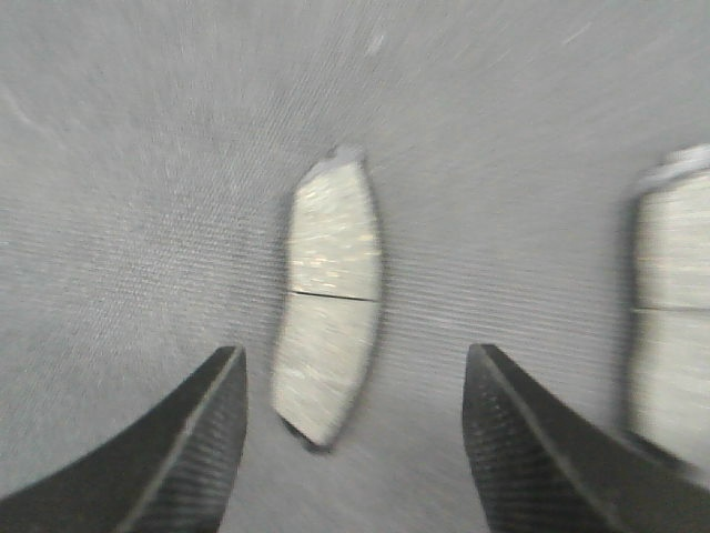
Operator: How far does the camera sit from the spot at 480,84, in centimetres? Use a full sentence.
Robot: Along the camera's viewing axis, the spot at 480,84 is 22.3 cm out.
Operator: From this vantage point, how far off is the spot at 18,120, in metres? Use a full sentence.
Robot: The camera sees the spot at 18,120 at a depth of 0.238 m.
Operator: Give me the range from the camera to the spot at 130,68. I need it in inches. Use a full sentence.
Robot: From the viewpoint of this photo, the spot at 130,68 is 9.2 in away.
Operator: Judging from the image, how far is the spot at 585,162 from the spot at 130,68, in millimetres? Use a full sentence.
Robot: The segment joining the spot at 585,162 and the spot at 130,68 has a length of 192 mm.
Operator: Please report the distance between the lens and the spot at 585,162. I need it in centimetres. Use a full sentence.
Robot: The spot at 585,162 appears at a camera distance of 21.9 cm.
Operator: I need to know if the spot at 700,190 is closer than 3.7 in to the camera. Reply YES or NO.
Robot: NO.
